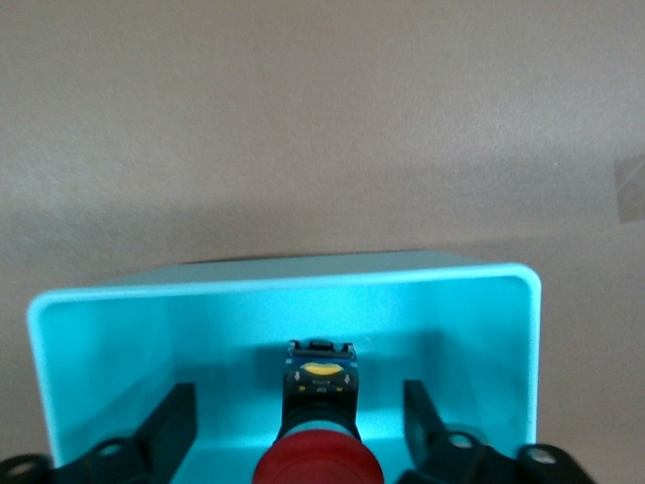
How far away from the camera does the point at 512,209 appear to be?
0.175 meters

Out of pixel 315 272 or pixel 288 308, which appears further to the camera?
pixel 288 308

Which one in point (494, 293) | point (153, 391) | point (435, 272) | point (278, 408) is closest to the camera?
point (435, 272)

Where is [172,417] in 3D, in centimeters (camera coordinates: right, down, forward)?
(-5.1, 5.7, 12.9)

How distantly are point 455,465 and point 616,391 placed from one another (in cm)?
14.4

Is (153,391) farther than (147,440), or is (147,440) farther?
(153,391)

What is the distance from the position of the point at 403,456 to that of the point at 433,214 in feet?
0.362

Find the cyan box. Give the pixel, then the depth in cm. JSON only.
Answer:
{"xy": [504, 323], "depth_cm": 12.4}

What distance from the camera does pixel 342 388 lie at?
13.5cm

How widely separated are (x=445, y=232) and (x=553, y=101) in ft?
0.239

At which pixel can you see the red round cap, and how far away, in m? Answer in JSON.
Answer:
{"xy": [317, 467], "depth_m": 0.098}

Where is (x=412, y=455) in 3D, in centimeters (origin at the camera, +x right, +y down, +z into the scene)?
(3.0, 7.3, 13.5)

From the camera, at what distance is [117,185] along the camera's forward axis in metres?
0.168

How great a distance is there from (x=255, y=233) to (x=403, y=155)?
73mm

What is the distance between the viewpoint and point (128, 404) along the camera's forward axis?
0.472 feet

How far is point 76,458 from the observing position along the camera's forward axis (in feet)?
0.385

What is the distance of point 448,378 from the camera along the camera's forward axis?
174mm

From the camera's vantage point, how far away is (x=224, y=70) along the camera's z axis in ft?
0.534

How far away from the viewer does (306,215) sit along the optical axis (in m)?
0.172
